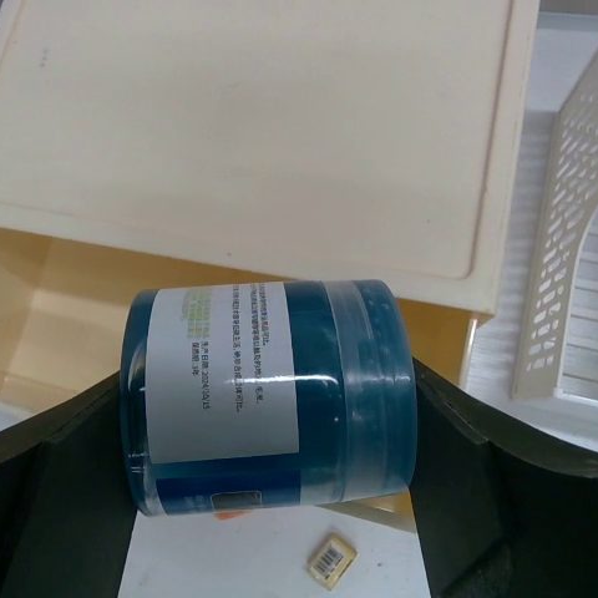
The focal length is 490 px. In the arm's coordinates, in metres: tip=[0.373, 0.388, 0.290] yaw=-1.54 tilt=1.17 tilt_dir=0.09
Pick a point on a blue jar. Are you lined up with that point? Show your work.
Blue jar: pixel (268, 393)
Going straight down, the gripper lands at: (276, 366)
Offset right in the picture ~ 0.006 m
Offset up in the picture ~ -0.012 m
Picture right, in the arm's axes = (cos(yaw), sin(yaw)) = (cos(-1.54), sin(-1.54)) = (0.031, -1.000)
Picture up, in the arm's axes = (-sin(yaw), cos(yaw)) = (1.000, 0.031)
Move = offset right * picture right + offset up * picture up = 0.006 * (0.031, -1.000) + (-0.012) * (1.000, 0.031) = (-0.012, -0.006) m
New position = tip + move = (0.373, 0.388) + (-0.012, -0.006) = (0.361, 0.382) m
Length of the move = sqrt((-0.012)**2 + (-0.006)**2) = 0.013 m
Lined up (within 0.02 m)? 0.013 < 0.02, so yes
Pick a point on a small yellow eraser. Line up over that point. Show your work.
Small yellow eraser: pixel (334, 557)
Going straight down, the gripper lands at: (276, 366)
Offset right in the picture ~ -0.004 m
Offset up in the picture ~ -0.101 m
Picture right, in the arm's axes = (cos(yaw), sin(yaw)) = (cos(-1.54), sin(-1.54)) = (0.031, -1.000)
Picture up, in the arm's axes = (-sin(yaw), cos(yaw)) = (1.000, 0.031)
Move = offset right * picture right + offset up * picture up = -0.004 * (0.031, -1.000) + (-0.101) * (1.000, 0.031) = (-0.101, 0.001) m
New position = tip + move = (0.373, 0.388) + (-0.101, 0.001) = (0.272, 0.389) m
Length of the move = sqrt((-0.101)**2 + 0.001**2) = 0.101 m
Already lined up (within 0.02 m)? 0.101 >= 0.02, so no
